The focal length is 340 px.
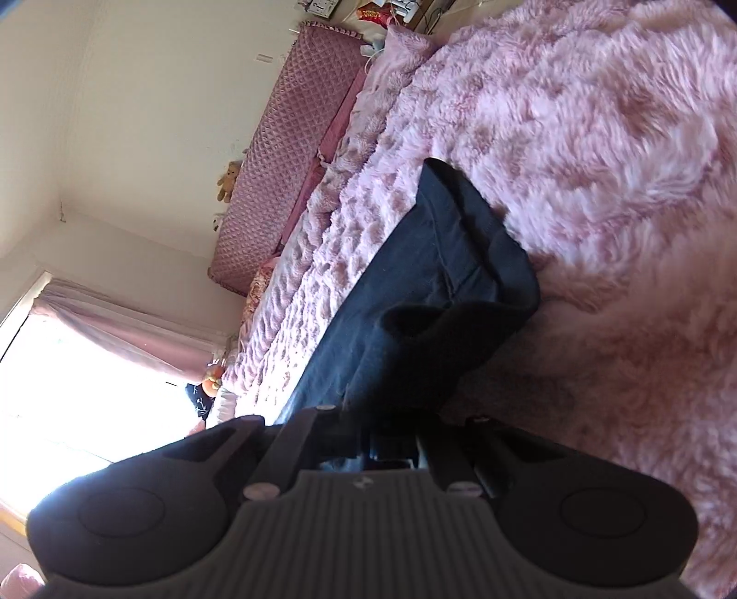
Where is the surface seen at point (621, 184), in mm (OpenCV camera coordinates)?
(113, -55, 114)

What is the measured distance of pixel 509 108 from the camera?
0.22 m

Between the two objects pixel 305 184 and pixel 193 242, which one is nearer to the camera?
pixel 305 184

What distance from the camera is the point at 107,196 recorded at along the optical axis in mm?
2149

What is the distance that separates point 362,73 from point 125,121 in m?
1.79

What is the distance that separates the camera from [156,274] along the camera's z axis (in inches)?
88.33

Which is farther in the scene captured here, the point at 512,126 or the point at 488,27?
the point at 488,27

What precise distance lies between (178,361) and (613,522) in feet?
7.25

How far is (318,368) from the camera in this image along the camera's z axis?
20.29 inches

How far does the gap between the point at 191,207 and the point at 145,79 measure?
1.10 metres

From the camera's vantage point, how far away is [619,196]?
0.12 m

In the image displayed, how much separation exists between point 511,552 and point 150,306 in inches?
97.00

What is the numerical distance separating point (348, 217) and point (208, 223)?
2163mm

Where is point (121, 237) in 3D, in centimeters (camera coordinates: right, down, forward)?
(-199.9, -60.0, 229.5)

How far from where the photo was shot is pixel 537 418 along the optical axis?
0.14 m

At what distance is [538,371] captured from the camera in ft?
0.49

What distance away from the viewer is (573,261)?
143 millimetres

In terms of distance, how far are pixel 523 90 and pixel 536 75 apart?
0.059 ft

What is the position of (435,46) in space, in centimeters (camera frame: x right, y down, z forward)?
(16.9, -62.5, 63.0)

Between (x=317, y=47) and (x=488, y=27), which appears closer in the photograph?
(x=488, y=27)

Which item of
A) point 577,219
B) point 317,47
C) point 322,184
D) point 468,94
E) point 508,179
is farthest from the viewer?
point 317,47

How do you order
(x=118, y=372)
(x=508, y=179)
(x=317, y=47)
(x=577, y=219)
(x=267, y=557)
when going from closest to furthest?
(x=267, y=557) → (x=577, y=219) → (x=508, y=179) → (x=317, y=47) → (x=118, y=372)

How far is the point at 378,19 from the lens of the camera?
1.29 metres
